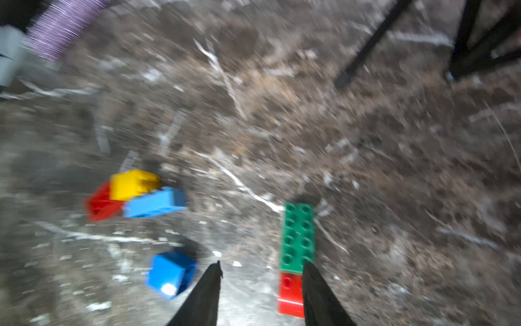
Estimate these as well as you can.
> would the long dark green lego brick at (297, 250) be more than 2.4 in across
No
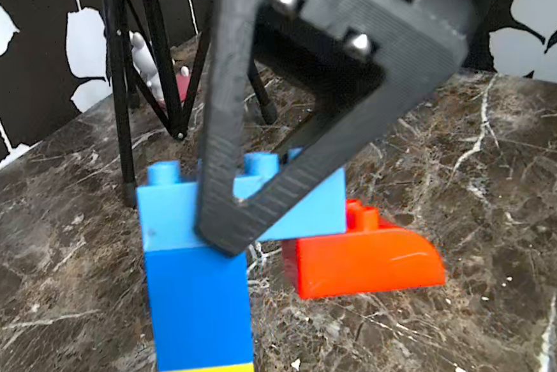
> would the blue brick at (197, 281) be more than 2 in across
No
